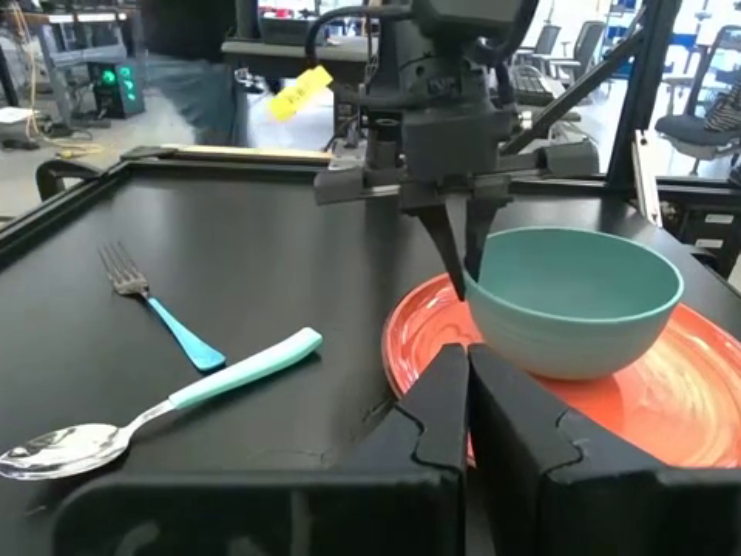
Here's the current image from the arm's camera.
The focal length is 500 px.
In the end effector frame, what up/down move lines me up with the plate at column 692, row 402? Round it. Tell me briefly. Answer: 13 cm down in the wrist view.
In order to align with the bowl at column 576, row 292, should the arm translate left or right? Tell me briefly. Answer: Hmm, right.
How far should I advance the hand so its fingertips are level with the plate? Round it. Tell me briefly. Answer: Something like 19 cm.
How much lateral travel brings the tool tip in line with the fork? Round it. Tell me briefly. Answer: Close to 27 cm to the left.
